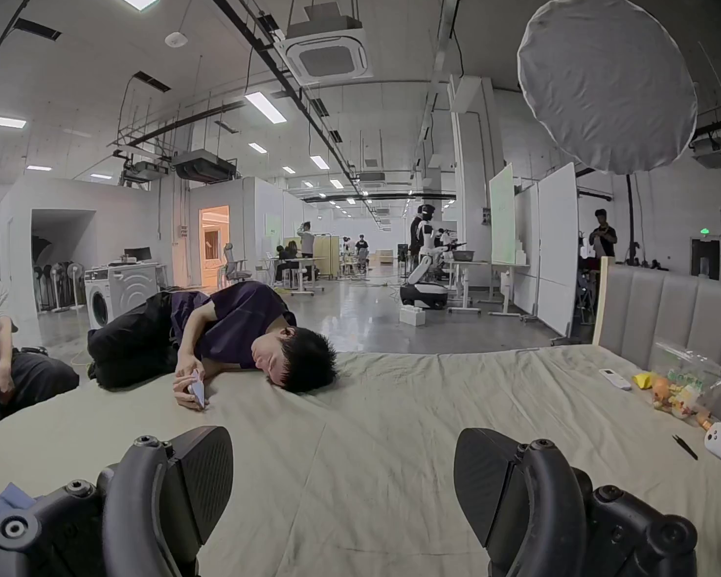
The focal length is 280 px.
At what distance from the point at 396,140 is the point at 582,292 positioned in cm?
594.4

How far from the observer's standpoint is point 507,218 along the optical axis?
12.061 ft

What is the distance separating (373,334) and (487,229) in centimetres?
385.6

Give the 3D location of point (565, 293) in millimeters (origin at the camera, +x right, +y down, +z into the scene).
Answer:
(2114, 19, 2391)

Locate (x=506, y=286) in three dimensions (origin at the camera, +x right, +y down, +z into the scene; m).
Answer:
(2.271, -0.048, 3.977)

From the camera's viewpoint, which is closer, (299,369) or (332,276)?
(299,369)

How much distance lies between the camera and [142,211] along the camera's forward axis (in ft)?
18.658

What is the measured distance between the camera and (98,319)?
181.6cm

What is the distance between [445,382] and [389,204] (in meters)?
6.777

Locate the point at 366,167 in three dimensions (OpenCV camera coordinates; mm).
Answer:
(201, -3424, 7467)

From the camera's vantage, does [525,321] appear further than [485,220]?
No

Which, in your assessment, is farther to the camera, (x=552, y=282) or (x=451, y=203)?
(x=451, y=203)

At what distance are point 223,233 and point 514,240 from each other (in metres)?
6.623

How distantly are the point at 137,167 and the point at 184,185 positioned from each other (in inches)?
59.33

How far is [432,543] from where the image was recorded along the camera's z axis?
259 millimetres

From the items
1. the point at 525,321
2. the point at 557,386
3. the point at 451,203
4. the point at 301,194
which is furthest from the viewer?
the point at 301,194

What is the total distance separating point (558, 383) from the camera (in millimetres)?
672

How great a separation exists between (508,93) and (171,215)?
905.2cm

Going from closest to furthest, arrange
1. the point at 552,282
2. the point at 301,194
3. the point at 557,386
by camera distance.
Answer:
the point at 557,386, the point at 552,282, the point at 301,194

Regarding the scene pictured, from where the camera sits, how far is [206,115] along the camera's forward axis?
13.502 feet

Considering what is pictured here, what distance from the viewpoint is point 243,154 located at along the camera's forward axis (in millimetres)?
6736

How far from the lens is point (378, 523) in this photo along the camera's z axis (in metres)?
0.301

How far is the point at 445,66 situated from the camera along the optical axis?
409.9 cm
